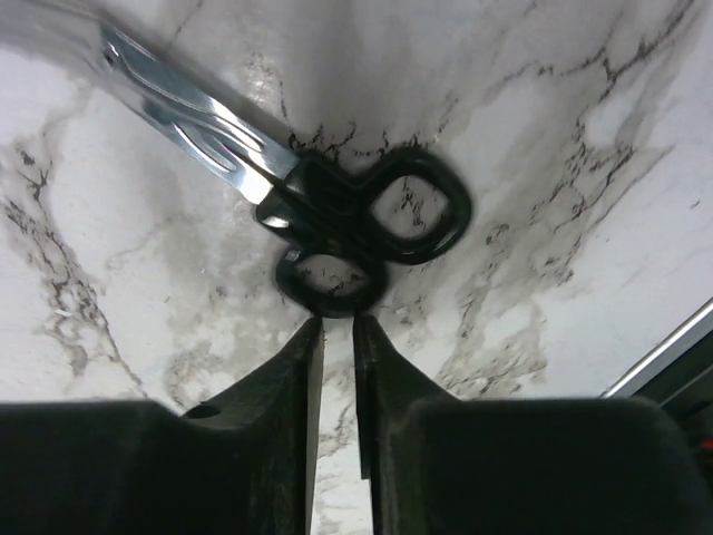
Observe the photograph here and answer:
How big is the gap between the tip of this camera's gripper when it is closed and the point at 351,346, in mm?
14

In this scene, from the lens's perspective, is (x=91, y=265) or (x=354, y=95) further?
(x=91, y=265)

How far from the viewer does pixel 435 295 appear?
141mm

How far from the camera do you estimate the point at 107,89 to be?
9.8 centimetres

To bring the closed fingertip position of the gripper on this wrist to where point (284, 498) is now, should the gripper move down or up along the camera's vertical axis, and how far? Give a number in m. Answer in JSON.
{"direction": "down", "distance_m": 0.018}

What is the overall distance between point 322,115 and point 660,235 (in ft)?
0.329

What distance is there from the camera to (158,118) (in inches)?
4.01

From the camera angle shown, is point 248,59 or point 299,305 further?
point 299,305

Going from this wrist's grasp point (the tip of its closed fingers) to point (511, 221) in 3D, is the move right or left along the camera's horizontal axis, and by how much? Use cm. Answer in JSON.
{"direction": "right", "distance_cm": 4.9}

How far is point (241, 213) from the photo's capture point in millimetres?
120

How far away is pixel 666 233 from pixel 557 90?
0.058 metres

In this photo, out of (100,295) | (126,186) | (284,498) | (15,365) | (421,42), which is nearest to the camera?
(284,498)

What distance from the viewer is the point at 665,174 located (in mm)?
111

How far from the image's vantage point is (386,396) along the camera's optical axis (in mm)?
80

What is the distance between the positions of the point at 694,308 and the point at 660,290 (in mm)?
17

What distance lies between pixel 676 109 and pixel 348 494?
0.770 ft

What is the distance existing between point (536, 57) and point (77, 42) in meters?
0.097

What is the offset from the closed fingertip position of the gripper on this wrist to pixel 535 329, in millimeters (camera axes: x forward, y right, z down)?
(2, 68, 2)

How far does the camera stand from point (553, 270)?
0.436 feet

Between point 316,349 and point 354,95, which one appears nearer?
point 354,95

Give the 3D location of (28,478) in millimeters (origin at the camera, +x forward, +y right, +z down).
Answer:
(31, -23, 15)

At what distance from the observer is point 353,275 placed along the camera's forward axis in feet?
0.443

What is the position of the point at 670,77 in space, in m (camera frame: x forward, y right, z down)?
(0.095, 0.068, -0.042)

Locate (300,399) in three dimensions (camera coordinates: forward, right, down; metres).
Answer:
(0.088, -0.012, 0.026)

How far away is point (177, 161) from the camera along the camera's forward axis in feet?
0.360

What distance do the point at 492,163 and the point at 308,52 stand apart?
51 millimetres

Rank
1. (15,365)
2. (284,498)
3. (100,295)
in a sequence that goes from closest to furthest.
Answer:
(284,498)
(100,295)
(15,365)
